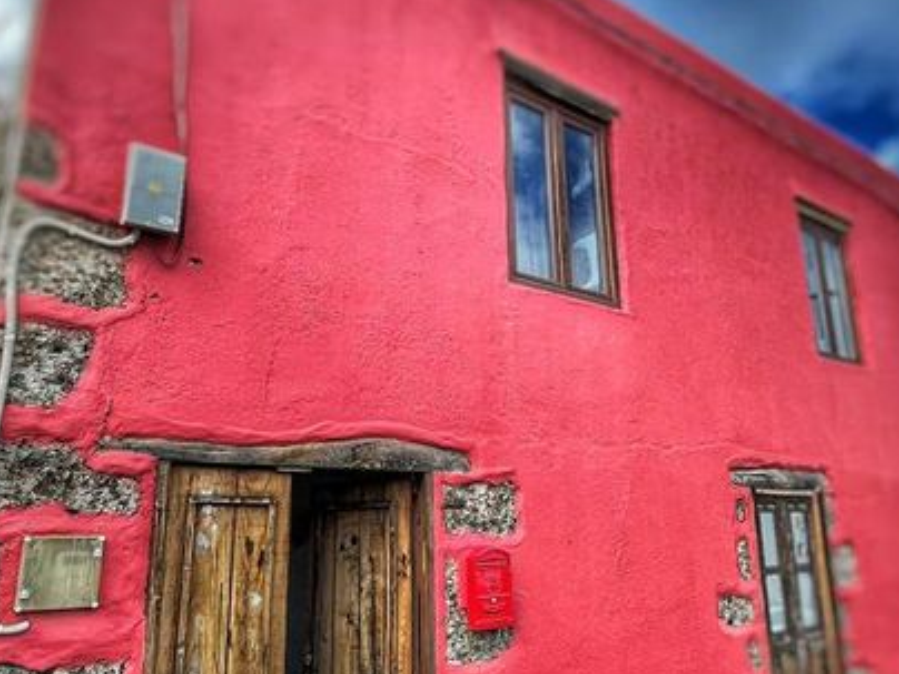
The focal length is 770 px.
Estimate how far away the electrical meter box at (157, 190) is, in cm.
291.2
